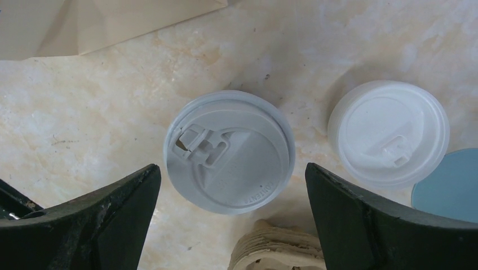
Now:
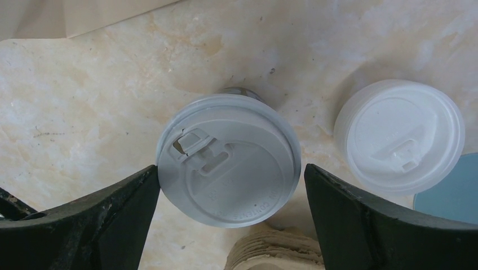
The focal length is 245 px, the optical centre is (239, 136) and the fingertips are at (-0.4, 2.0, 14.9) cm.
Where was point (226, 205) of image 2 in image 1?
[233, 191]
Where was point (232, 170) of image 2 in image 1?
[233, 157]
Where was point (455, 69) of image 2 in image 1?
[440, 69]
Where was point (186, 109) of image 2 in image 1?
[185, 109]
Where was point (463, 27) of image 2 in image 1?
[443, 30]
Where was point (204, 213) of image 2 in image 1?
[214, 202]
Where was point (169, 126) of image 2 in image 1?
[171, 129]
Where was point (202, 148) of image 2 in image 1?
[201, 142]
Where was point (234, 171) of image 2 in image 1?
[235, 157]
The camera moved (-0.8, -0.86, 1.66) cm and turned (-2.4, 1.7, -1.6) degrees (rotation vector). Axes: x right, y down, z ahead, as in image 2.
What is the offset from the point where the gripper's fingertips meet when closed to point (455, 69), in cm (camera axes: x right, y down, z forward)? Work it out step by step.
Match in image 1: (440, 69)
Lens distortion: small
With the camera's turn undone = (440, 69) rotated by (2.4, -1.7, 1.6) degrees = (432, 65)
Shift in x = 432 − 455 = -23 px
Pixels from centre = 432 − 239 = 193 px
Depth = (focal length × move right − pixels from centre × move ahead) / shift = (245 × (-0.8) − 193 × 1.66) / (-23) = (-196 − 320.38) / (-23) = -516.38 / (-23) = 22.5 cm
Right of the camera ≈ 20.2 cm
Down from the camera ≈ -6.3 cm
From the fingertips = (right, down, depth) − fingertips = (20.2, -6.3, 22.5) − (-0.4, 2.0, 14.9) = (20.6, -8.3, 7.6) cm
Would closing now pinch that exact spot? no
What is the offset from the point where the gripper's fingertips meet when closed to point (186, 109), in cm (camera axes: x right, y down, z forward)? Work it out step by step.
Match in image 1: (185, 109)
Lens distortion: small, but the shift is too small to rely on once the turn is undone
Estimated depth ≈ 12.9 cm
Right of the camera = (x − centre x) × depth / focal length = (186 − 239) × 12.9 / 245 = -2.8 cm
Down from the camera = (y − centre y) × depth / focal length = (109 − 136) × 12.9 / 245 = -1.4 cm
From the fingertips = (right, down, depth) − fingertips = (-2.8, -1.4, 12.9) − (-0.4, 2.0, 14.9) = (-2.4, -3.4, -2.0) cm
Would closing now pinch that exact spot? no
